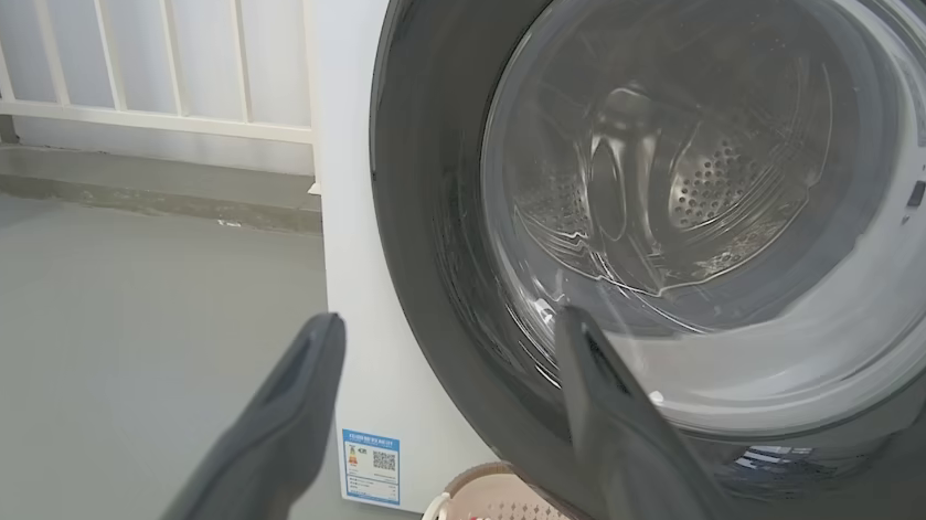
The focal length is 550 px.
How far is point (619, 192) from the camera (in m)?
0.467
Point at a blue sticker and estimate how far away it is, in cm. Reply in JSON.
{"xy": [371, 450], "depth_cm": 58.9}
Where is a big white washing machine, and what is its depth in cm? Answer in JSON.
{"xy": [738, 89], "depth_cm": 41.0}
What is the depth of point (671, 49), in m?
0.402
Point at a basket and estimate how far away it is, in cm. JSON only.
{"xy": [489, 495], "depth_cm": 55.0}
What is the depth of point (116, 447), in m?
0.715
